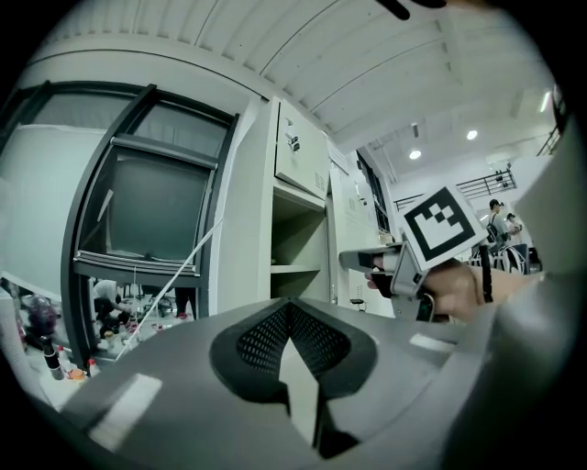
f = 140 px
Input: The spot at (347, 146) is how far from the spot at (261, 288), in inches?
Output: Approx. 78.7 inches.
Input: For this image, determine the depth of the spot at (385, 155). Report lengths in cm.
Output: Approx. 410.5 centimeters.
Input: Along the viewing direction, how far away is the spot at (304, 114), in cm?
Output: Approx. 129.1 centimeters.
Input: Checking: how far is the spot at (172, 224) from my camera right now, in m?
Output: Approx. 0.782 meters.
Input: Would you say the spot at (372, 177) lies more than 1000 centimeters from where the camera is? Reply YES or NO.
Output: NO.
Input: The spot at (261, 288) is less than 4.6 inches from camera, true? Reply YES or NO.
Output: NO.
